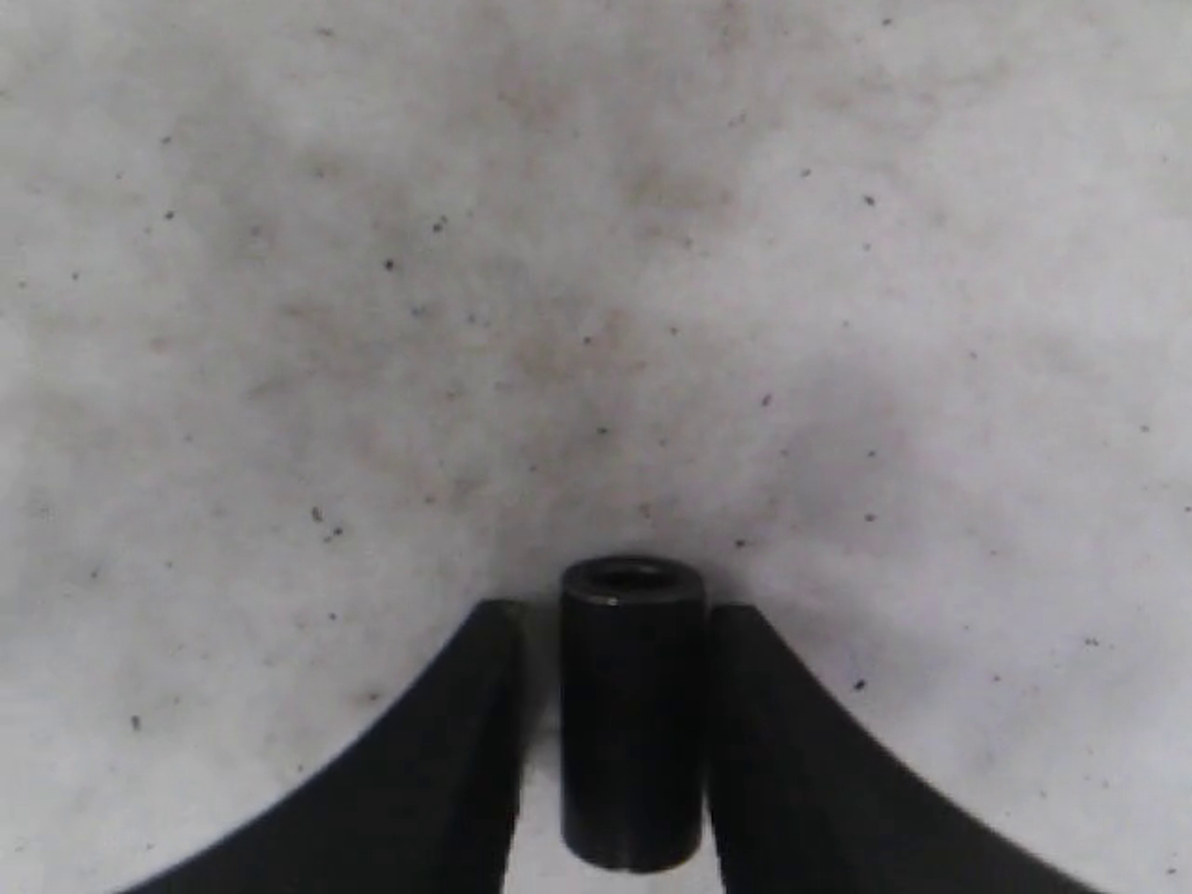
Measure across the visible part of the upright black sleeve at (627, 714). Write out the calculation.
True size: about 1.7 cm
Edge pixels: (561, 714), (703, 714)
Size in the image = 703 - 561 = 142 px
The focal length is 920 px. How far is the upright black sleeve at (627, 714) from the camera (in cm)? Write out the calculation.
Distance = focal length * true size / size in the image = 920 * 1.7 / 142 = 11.0 cm
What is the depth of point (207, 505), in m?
0.12
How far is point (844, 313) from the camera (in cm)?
11.5
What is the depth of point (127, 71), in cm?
10.6
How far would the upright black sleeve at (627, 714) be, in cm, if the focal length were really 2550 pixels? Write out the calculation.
Distance = focal length * true size / size in the image = 2550 * 1.7 / 142 = 30.5 cm
